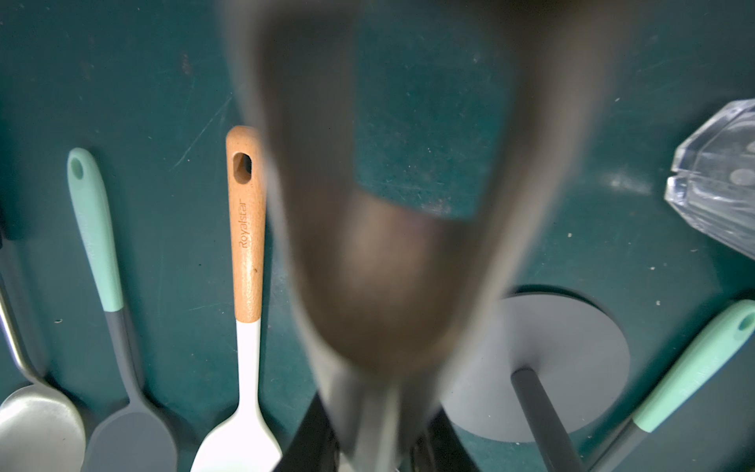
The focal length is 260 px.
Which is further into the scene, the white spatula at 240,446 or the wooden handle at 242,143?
the white spatula
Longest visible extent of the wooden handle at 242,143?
about 0.125 metres
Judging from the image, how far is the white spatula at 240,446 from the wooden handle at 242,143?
about 0.267 metres
